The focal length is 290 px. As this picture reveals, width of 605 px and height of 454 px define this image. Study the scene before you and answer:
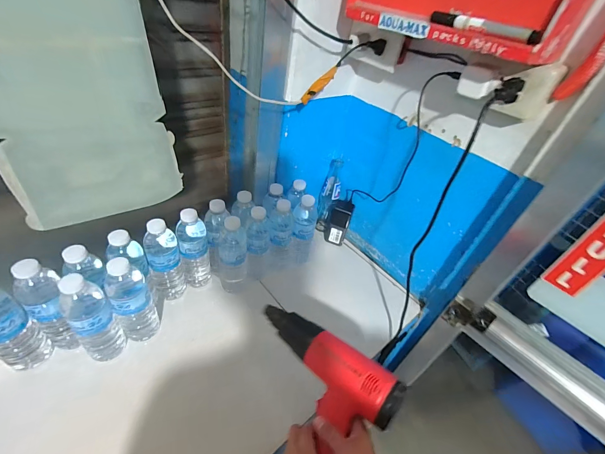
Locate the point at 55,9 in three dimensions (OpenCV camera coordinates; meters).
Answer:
(-0.286, -0.251, 0.340)

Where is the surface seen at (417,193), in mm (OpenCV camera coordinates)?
(260, -76, 657)

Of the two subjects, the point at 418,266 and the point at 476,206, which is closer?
the point at 476,206

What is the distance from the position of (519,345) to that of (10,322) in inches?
32.15

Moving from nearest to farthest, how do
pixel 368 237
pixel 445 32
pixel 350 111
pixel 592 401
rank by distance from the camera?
1. pixel 445 32
2. pixel 592 401
3. pixel 350 111
4. pixel 368 237

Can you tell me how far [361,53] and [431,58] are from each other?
0.433 feet

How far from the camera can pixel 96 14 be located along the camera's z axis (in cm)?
36.2

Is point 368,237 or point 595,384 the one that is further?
point 368,237

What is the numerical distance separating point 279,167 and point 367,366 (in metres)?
0.47

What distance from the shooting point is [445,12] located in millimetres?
399

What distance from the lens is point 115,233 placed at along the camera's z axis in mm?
505

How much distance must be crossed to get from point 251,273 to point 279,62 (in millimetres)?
455

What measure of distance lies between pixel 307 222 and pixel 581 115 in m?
0.50

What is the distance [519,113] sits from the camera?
0.43m

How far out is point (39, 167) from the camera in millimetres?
416

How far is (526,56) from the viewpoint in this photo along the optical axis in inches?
13.35

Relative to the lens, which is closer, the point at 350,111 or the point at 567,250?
the point at 567,250

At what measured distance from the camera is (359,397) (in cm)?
40.7

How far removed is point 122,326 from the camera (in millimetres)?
545

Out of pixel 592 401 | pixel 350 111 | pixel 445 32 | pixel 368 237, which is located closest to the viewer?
pixel 445 32

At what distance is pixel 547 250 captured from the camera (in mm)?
472

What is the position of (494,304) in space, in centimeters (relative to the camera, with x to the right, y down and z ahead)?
(37.2, 14.9, 55.9)

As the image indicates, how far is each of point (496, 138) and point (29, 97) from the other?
0.69 m
